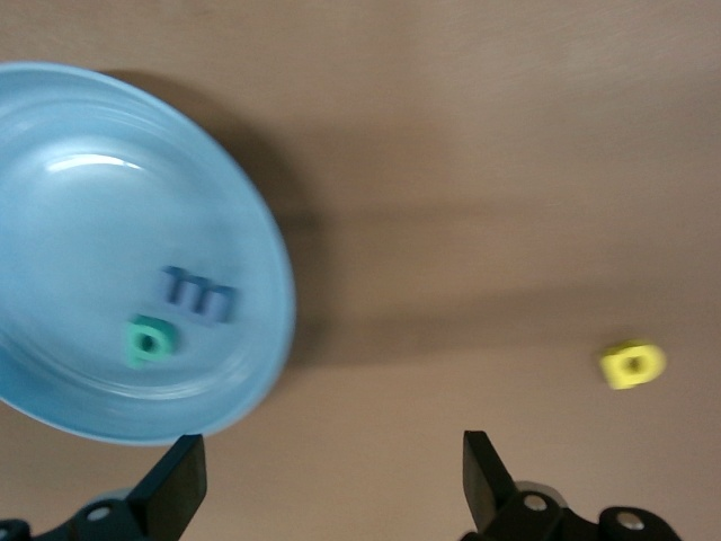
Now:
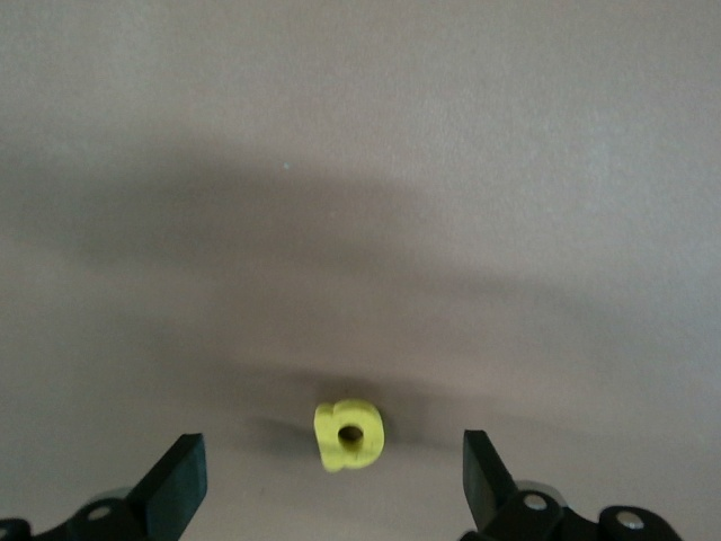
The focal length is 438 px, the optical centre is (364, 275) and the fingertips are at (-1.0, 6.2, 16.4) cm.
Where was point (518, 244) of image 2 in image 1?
out of view
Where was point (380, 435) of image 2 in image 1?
[661, 359]
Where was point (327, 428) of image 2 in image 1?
[614, 362]
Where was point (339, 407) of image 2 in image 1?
[621, 348]
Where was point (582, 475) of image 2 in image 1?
out of view
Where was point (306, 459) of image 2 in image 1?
[595, 384]
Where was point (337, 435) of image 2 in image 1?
[623, 365]
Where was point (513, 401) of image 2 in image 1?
out of view
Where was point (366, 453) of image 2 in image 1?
[649, 372]
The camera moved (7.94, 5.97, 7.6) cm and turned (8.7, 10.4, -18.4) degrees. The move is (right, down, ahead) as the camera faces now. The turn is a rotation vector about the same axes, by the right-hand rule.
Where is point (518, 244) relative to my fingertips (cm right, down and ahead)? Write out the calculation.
Match in image 1: out of view, so can't triangulate
Depth by eye ≈ 15.3 cm
Right of the camera = (x - centre x) * depth / focal length = (518 - 364) * 15.3 / 438 = 5.4 cm
Down from the camera = (y - centre y) * depth / focal length = (244 - 275) * 15.3 / 438 = -1.1 cm
From the fingertips = (right, down, depth) - fingertips = (5.4, -1.1, 15.3) - (-1.0, 6.2, 16.4) = (6.4, -7.3, -1.1) cm
Between the fingers? no
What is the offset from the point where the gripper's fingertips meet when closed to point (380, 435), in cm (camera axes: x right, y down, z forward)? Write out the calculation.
Match in image 1: (661, 359)
Lens distortion: small
Corrected for the turn = (661, 359) rotated by (-8.7, -10.4, 18.4) degrees = (521, 494)
Shift in x = 521 - 380 = 141 px
Pixels from centre = 521 - 364 = 157 px
Depth = (focal length * move right - pixels from centre * move ahead) / shift = (438 * 7.94 - 157 * 7.6) / 141 = (3477.72 - 1193.2) / 141 = 2284.52 / 141 = 16.2 cm
Right of the camera = (x - centre x) * depth / focal length = (380 - 364) * 16.2 / 438 = 0.6 cm
Down from the camera = (y - centre y) * depth / focal length = (435 - 275) * 16.2 / 438 = 5.9 cm
From the fingertips = (right, down, depth) - fingertips = (0.6, 5.9, 16.2) - (-1.0, 6.2, 16.4) = (1.6, -0.3, -0.2) cm
Between the fingers? yes
